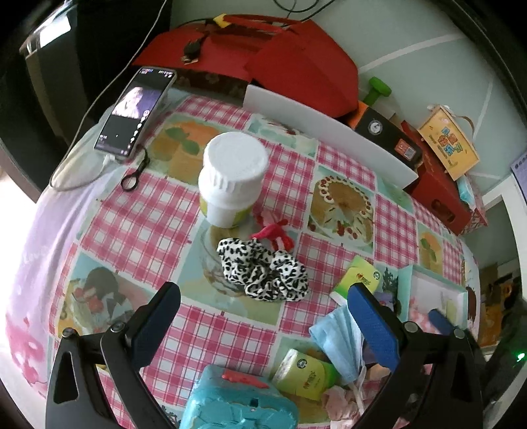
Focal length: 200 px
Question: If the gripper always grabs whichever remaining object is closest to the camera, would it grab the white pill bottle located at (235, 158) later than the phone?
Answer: no

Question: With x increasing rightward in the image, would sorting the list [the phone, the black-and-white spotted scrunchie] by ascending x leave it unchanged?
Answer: yes

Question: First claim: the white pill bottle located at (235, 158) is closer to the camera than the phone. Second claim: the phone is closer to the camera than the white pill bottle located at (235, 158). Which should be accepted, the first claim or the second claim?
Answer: the first claim

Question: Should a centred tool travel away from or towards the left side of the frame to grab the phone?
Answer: towards

